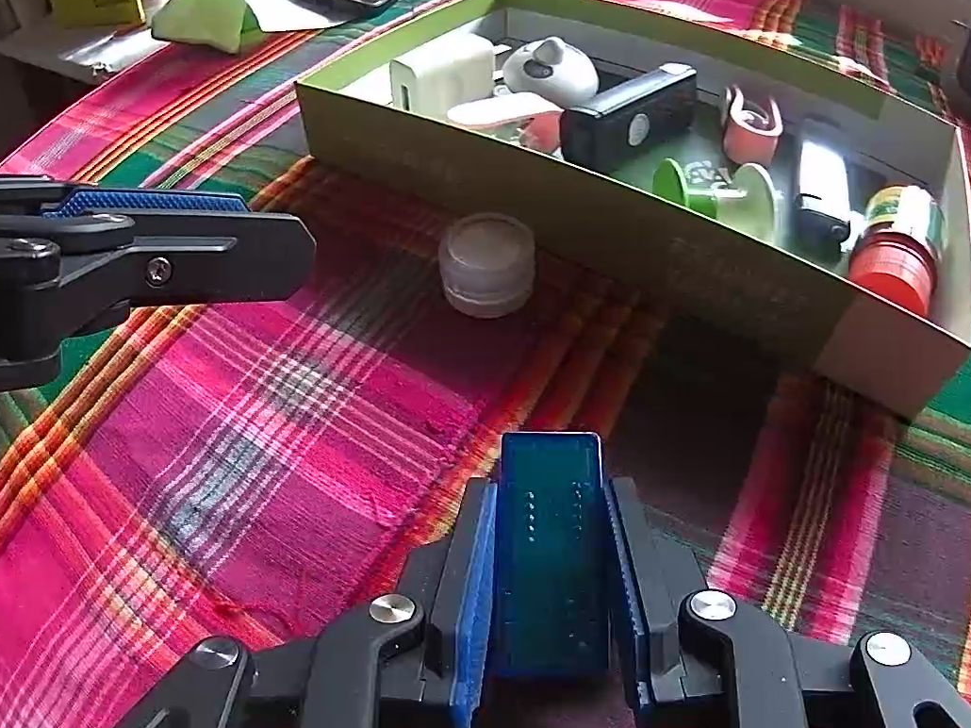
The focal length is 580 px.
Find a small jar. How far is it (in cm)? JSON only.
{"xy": [488, 266], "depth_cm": 15.4}
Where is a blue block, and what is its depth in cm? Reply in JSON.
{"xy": [552, 549], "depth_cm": 10.8}
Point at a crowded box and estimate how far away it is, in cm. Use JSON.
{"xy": [642, 247], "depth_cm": 16.0}
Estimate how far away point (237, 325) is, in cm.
16.3
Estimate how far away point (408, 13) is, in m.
0.327
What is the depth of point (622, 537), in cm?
9.5
